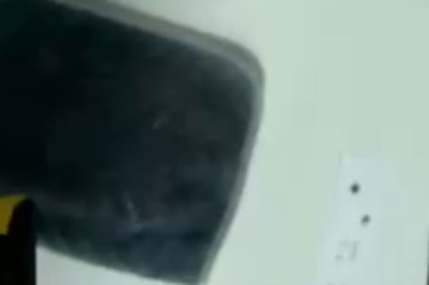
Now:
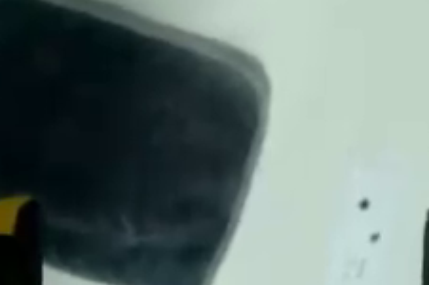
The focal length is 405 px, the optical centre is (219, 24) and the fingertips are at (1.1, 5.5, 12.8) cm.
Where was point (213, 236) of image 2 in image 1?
[212, 221]
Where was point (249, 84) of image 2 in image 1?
[244, 76]
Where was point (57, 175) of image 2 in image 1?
[61, 166]
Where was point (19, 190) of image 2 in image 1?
[18, 187]
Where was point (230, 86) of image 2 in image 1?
[225, 78]
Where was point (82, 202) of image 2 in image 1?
[86, 189]
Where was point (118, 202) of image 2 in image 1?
[121, 188]
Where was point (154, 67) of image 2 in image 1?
[150, 60]
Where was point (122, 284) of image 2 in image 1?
[125, 267]
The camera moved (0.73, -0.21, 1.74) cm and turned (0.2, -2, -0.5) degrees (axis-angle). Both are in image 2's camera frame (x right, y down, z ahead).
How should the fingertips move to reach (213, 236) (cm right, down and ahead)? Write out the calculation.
Same point in image 1: (212, 221)
Lens distortion: too large to triangulate
Depth by eye ≈ 24.5 cm
Right of the camera ≈ -0.4 cm
Down from the camera ≈ 14.2 cm
Offset = (right, down, depth) - fingertips = (-0.4, 14.2, 24.5) - (1.1, 5.5, 12.8) = (-1.5, 8.7, 11.7) cm
Between the fingers? no
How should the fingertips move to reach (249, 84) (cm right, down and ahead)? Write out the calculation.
Same point in image 1: (244, 76)
Lens distortion: small
Without the rotation = (244, 76) rotated by (-0.2, 2, 0.5) degrees = (258, 78)
Disparity in x = 258 - 249 = 9 px, too small to triangulate
Depth by eye ≈ 27.5 cm
Right of the camera = (x - centre x) × depth / focal length = (249 - 219) × 27.5 / 405 = 2.0 cm
Down from the camera = (y - centre y) × depth / focal length = (84 - 24) × 27.5 / 405 = 4.1 cm
Offset = (right, down, depth) - fingertips = (2.0, 4.1, 27.5) - (1.1, 5.5, 12.8) = (0.9, -1.4, 14.7) cm
Between the fingers? no
